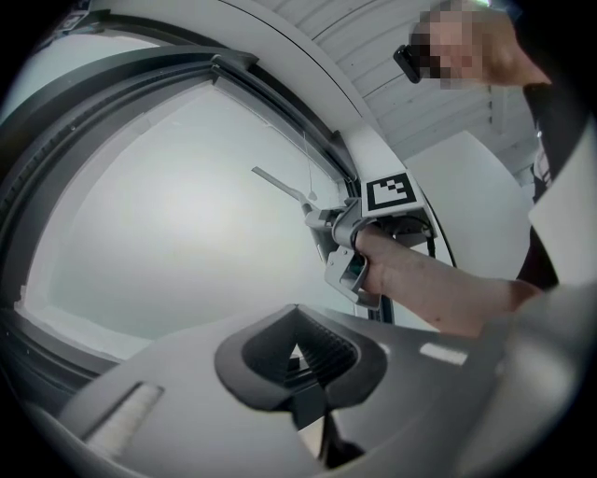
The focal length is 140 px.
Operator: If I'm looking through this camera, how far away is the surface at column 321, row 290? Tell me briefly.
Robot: The surface at column 321, row 290 sits about 35.5 cm away.
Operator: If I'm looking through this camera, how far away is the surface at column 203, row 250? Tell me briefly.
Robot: The surface at column 203, row 250 sits about 19.2 cm away.
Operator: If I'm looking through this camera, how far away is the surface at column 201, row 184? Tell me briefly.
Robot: The surface at column 201, row 184 sits about 21.7 cm away.
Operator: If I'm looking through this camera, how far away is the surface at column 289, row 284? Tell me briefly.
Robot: The surface at column 289, row 284 sits about 28.9 cm away.
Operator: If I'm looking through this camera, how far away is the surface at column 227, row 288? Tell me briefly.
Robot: The surface at column 227, row 288 sits about 19.8 cm away.
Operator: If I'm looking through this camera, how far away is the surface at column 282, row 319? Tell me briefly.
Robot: The surface at column 282, row 319 sits about 8.5 cm away.
